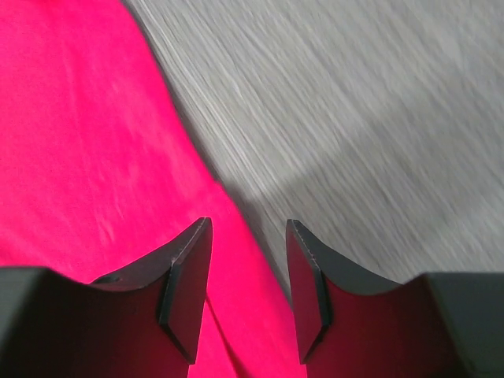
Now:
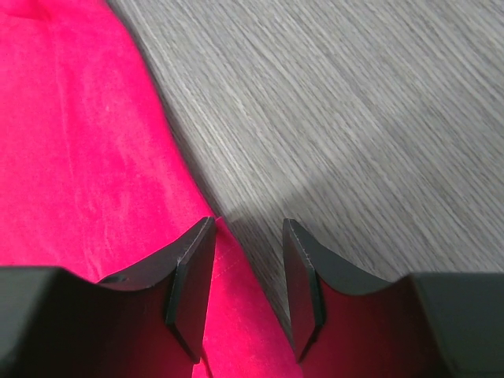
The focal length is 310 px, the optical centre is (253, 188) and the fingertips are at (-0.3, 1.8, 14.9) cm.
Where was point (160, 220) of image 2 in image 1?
[167, 188]
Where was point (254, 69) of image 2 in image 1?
[249, 57]
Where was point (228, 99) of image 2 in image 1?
[226, 82]
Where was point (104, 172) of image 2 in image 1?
[113, 146]
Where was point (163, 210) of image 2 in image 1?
[170, 179]
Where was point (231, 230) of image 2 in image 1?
[231, 198]
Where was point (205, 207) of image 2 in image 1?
[207, 177]
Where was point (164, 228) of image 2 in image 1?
[171, 195]
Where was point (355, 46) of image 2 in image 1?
[334, 41]
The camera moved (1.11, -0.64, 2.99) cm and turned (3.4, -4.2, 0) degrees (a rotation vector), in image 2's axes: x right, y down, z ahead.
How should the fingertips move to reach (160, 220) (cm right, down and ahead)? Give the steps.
Same point in image 1: (167, 188)
Lens distortion: small
Corrected for the turn = (167, 188) rotated by (-3.4, 4.2, 0) degrees = (191, 206)
Parallax in x = 191 - 160 = 31 px
Pixels from centre = 191 - 253 = -62 px
Depth = (focal length * move right - pixels from centre * move ahead) / parallax = (310 * 1.11 - (-62) * 2.99) / 31 = (344.1 - (-185.38)) / 31 = 529.48 / 31 = 17.1 cm
Right of the camera = (x - centre x) * depth / focal length = (160 - 253) * 17.1 / 310 = -5.1 cm
Down from the camera = (y - centre y) * depth / focal length = (220 - 188) * 17.1 / 310 = 1.8 cm
Offset = (right, down, depth) - fingertips = (-5.1, 1.8, 17.1) - (-0.3, 1.8, 14.9) = (-4.8, 0.0, 2.2) cm
Between the fingers? maybe
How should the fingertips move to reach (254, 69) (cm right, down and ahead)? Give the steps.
Same point in image 1: (249, 57)
Lens distortion: small
Corrected for the turn = (249, 57) rotated by (-3.4, 4.2, 0) degrees = (272, 78)
Parallax in x = 272 - 254 = 18 px
Pixels from centre = 272 - 253 = 19 px
Depth = (focal length * move right - pixels from centre * move ahead) / parallax = (310 * 1.11 - 19 * 2.99) / 18 = (344.1 - 56.81) / 18 = 287.29 / 18 = 16.0 cm
Right of the camera = (x - centre x) * depth / focal length = (254 - 253) * 16.0 / 310 = 0.1 cm
Down from the camera = (y - centre y) * depth / focal length = (69 - 188) * 16.0 / 310 = -6.1 cm
Offset = (right, down, depth) - fingertips = (0.1, -6.1, 16.0) - (-0.3, 1.8, 14.9) = (0.4, -7.9, 1.1) cm
Between the fingers? no
